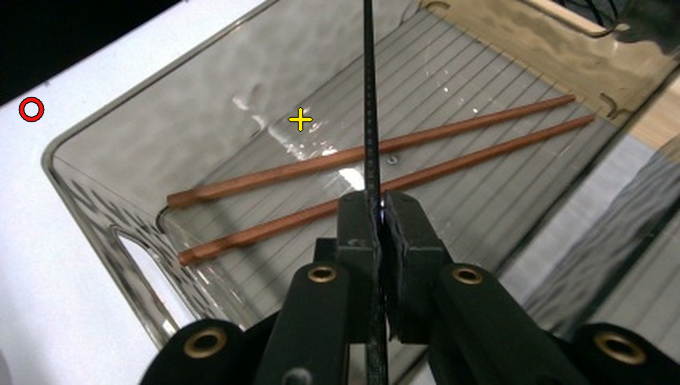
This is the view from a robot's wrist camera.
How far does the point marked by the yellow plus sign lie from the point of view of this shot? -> 22.7 cm.
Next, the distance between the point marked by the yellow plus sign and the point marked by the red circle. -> 20.0 cm.
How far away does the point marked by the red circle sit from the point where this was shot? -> 25.1 cm.
